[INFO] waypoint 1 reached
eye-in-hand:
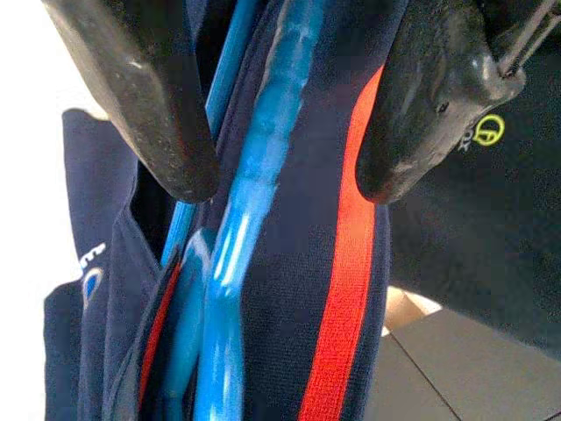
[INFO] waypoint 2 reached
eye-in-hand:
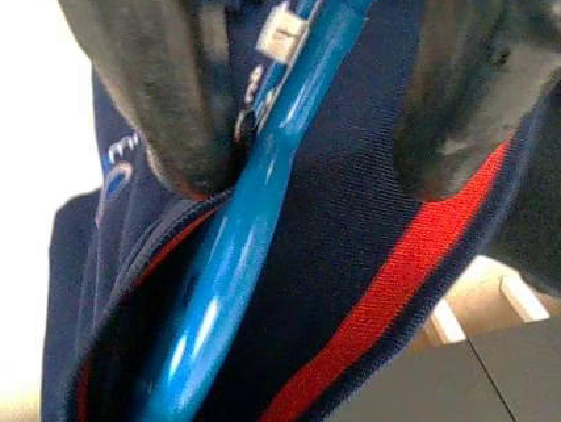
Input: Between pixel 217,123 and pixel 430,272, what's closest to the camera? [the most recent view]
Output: pixel 217,123
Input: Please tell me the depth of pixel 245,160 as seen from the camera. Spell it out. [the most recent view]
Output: four inches
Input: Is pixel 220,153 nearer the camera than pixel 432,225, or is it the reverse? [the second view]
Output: pixel 220,153
